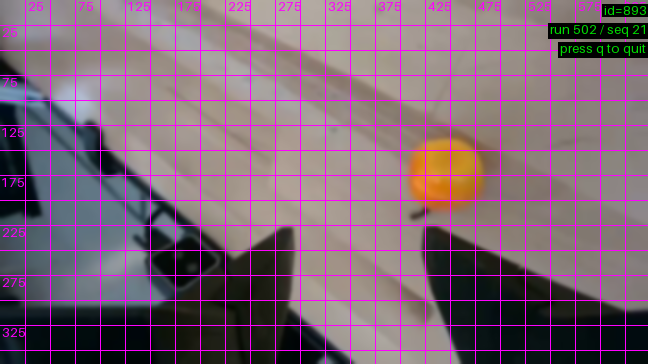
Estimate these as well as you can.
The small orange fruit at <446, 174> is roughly 29 mm across.
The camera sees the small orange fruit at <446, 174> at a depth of 129 mm.
